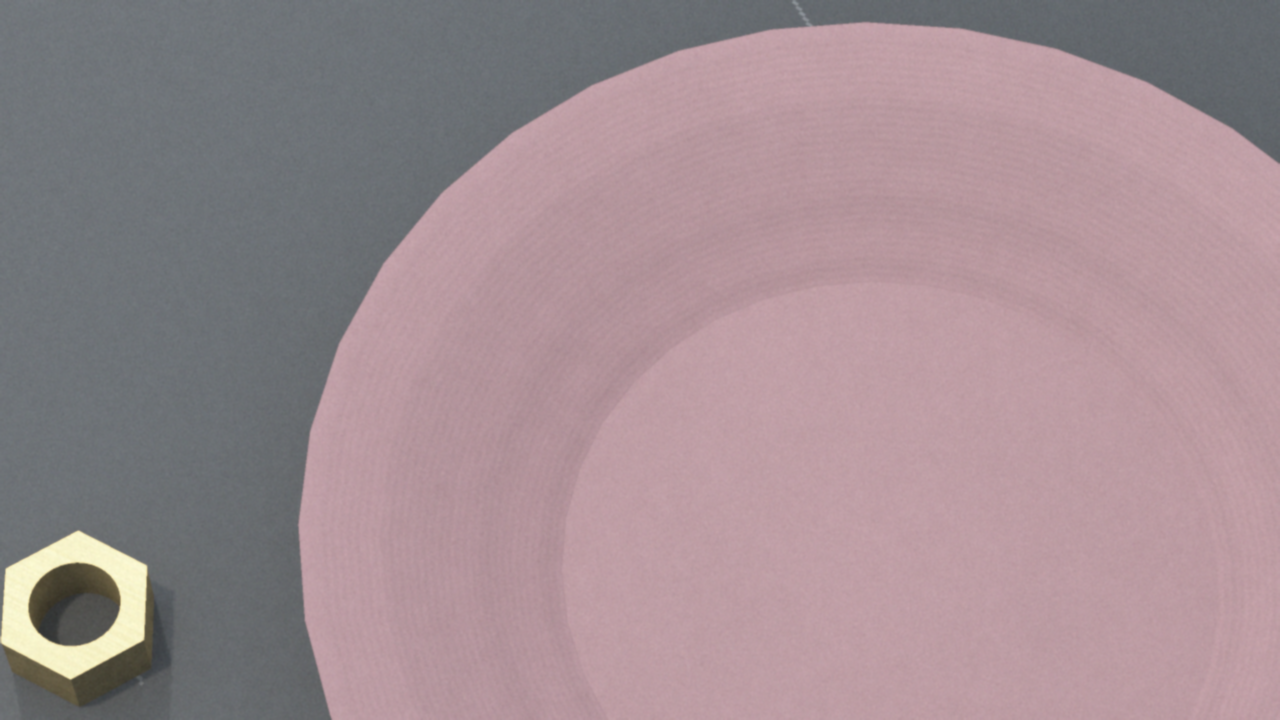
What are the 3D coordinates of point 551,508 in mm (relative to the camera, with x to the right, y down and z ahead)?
(-13, 21, 453)

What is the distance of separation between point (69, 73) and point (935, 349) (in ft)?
0.458

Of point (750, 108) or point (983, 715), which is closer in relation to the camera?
point (983, 715)

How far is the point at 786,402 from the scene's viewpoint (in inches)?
18.24

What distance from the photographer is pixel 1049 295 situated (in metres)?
0.471

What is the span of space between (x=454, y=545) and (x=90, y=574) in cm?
5.1

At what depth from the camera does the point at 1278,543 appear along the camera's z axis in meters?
0.450

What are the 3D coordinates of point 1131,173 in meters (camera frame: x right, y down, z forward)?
(0.072, -0.027, 0.471)

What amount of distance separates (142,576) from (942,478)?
114 mm

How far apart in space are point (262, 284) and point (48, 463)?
42 mm

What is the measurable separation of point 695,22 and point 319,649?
0.128 meters

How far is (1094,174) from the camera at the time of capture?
0.472m

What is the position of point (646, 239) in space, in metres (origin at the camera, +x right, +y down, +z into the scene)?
(0.001, -0.018, 0.468)

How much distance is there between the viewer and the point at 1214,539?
45.4cm

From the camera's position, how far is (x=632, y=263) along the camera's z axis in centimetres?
46.7

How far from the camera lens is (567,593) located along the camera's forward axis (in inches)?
17.63

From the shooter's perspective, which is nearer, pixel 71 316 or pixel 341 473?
pixel 341 473

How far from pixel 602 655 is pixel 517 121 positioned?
92 millimetres

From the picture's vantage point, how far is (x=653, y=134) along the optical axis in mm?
471

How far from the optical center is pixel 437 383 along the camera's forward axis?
1.482 ft
